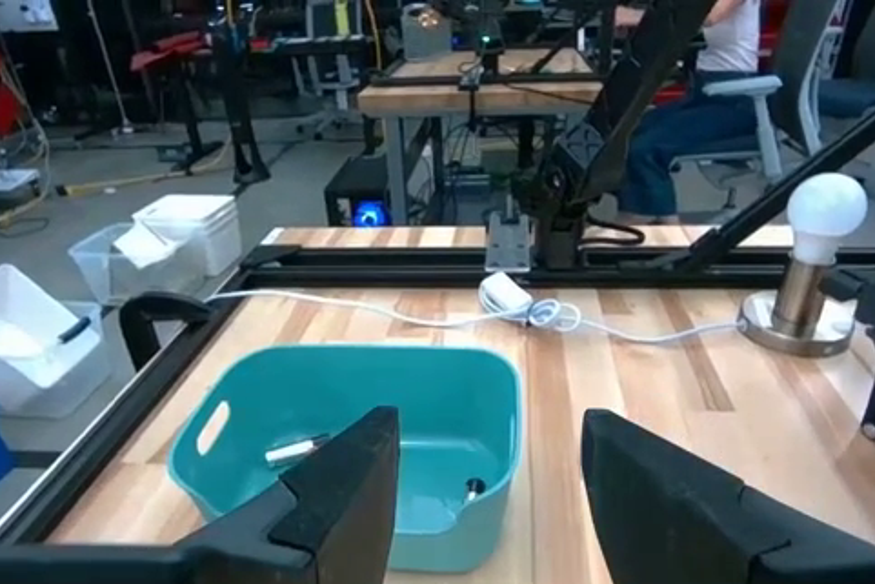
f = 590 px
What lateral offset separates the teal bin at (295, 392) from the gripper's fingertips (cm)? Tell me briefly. Around 12.0 cm left.
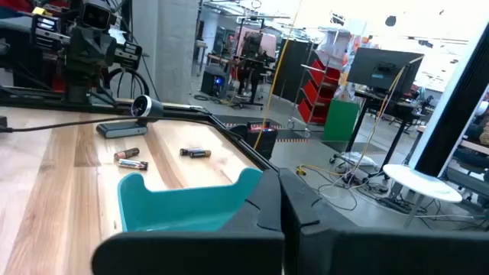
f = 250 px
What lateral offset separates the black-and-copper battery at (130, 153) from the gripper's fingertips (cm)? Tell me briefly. Around 24.3 cm left.
